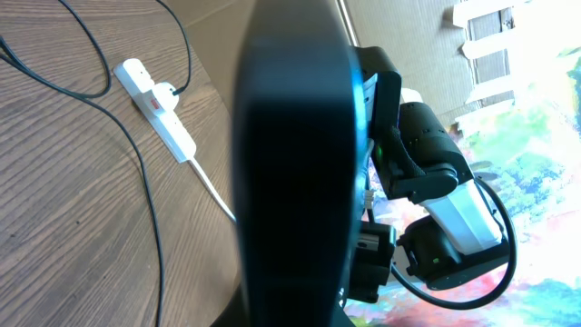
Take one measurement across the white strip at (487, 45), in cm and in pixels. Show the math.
Actual size ~ 14.8 cm
Endpoints: (463, 52), (515, 38)
Size in pixels = sqrt((515 - 463)**2 + (52 - 38)**2) = 54 px
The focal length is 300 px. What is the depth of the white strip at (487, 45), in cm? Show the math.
Distance from the camera = focal length * actual size / size in pixels = 300 * 14.8 / 54 = 82.2 cm
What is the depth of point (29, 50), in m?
0.361
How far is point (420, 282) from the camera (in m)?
0.428
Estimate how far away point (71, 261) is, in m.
0.319
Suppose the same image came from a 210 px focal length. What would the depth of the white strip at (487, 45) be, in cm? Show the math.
Distance from the camera = focal length * actual size / size in pixels = 210 * 14.8 / 54 = 57.6 cm
